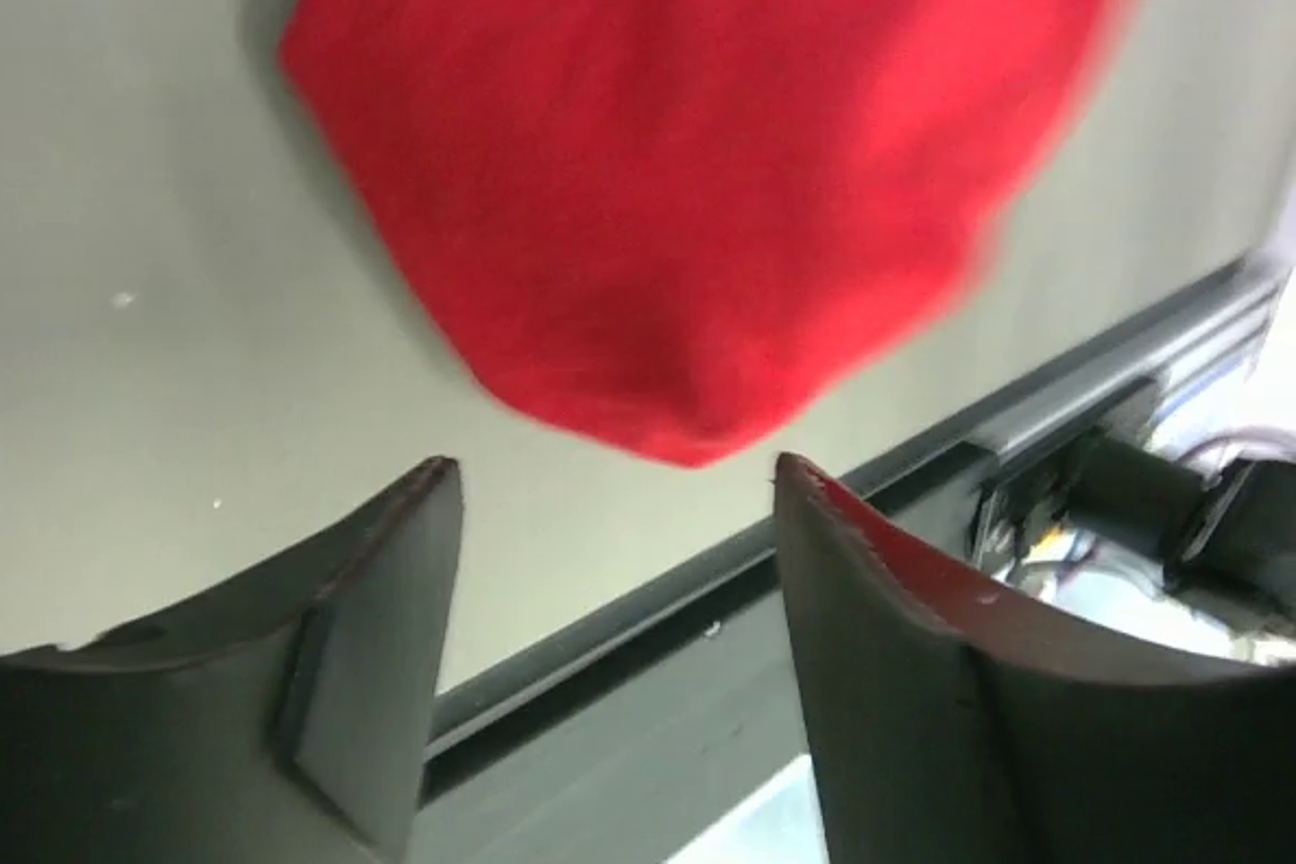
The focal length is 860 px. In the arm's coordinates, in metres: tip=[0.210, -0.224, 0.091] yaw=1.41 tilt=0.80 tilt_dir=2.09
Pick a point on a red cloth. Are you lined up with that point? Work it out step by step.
Red cloth: pixel (681, 112)
Spot straight below the gripper: (399, 332)
Offset right in the image ≈ 0.036 m
Offset up in the image ≈ 0.057 m
Image right, in the arm's axes = (cos(yaw), sin(yaw)) = (cos(1.41), sin(1.41)) = (0.160, 0.987)
Image up, in the arm's axes = (-sin(yaw), cos(yaw)) = (-0.987, 0.160)
Move = offset right × image right + offset up × image up = 0.036 × (0.160, 0.987) + 0.057 × (-0.987, 0.160) = (-0.050, 0.045) m
New position = tip + move = (0.210, -0.224) + (-0.050, 0.045) = (0.160, -0.179) m
Length of the move = √((-0.050)² + 0.045²) = 0.067 m
Lined up (within 0.02 m)? 0.067 ≥ 0.02, so no
